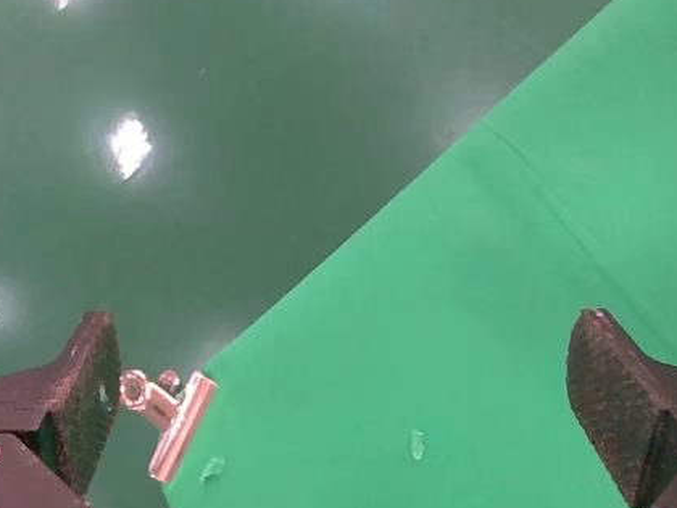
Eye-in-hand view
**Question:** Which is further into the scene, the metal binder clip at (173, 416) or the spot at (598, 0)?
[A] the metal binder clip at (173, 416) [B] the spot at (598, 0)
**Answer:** A

